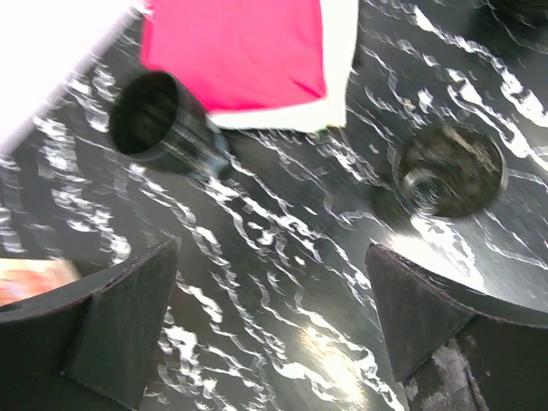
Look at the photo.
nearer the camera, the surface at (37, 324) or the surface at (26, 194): The surface at (37, 324).
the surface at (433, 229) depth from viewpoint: 36 cm.
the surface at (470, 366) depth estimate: 7 cm.
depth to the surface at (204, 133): 33 cm.
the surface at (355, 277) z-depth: 37 cm.
